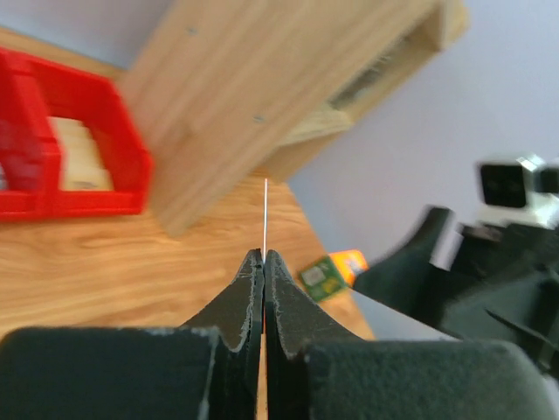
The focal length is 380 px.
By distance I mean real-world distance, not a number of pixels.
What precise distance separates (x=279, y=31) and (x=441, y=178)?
528 mm

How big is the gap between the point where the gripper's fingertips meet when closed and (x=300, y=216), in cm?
71.1

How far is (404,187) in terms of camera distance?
81.9 centimetres

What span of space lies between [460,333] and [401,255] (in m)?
0.095

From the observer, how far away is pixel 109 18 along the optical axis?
606mm

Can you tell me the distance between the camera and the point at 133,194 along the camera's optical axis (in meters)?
0.447

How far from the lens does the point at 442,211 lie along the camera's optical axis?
32.9 cm

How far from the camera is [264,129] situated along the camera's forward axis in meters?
0.420

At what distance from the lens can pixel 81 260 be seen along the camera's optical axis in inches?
15.58

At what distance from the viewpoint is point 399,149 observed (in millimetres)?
823

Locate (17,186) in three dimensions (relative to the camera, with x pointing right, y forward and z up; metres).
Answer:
(-0.261, 0.365, 0.023)

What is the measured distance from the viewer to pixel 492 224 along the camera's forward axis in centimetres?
32.1

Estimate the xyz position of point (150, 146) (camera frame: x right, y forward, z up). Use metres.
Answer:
(-0.168, 0.487, 0.082)

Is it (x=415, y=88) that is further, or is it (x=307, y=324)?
(x=415, y=88)

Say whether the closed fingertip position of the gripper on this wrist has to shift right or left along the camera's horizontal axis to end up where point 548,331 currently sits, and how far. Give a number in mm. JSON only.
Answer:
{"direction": "right", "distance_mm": 174}

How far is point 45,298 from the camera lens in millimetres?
346

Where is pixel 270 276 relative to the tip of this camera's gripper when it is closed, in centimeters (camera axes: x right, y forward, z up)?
(0.4, -3.7, -0.1)

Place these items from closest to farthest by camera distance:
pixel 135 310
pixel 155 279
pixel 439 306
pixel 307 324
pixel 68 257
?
pixel 307 324 < pixel 439 306 < pixel 68 257 < pixel 135 310 < pixel 155 279

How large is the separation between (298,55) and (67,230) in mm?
308

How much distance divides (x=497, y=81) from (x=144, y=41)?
2.166 feet

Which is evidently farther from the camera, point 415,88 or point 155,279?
point 415,88

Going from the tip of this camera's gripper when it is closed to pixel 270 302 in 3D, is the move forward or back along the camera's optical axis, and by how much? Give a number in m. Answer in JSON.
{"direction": "back", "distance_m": 0.056}

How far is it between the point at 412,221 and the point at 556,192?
1.719 feet

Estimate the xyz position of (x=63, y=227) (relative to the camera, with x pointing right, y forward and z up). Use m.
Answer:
(-0.236, 0.402, -0.019)

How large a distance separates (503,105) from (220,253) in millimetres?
593

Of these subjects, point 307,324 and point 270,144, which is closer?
point 307,324

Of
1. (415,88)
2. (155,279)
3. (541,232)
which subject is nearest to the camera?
(541,232)
